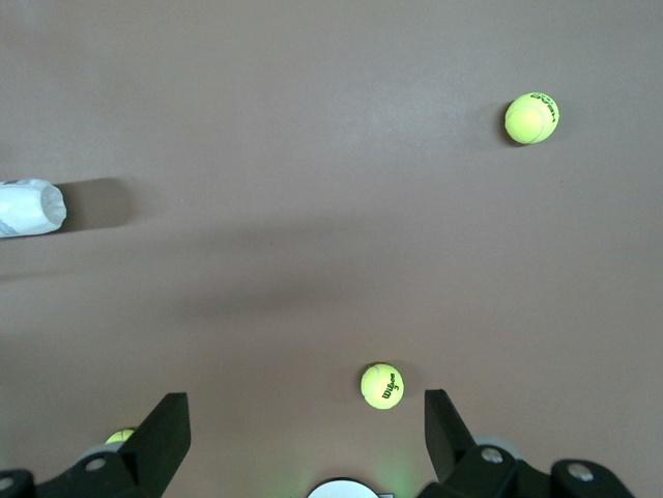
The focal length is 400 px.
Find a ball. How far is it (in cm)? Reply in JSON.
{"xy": [532, 114], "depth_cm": 52.2}
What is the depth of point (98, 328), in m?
0.677
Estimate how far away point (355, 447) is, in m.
0.711
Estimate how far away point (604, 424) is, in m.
0.682
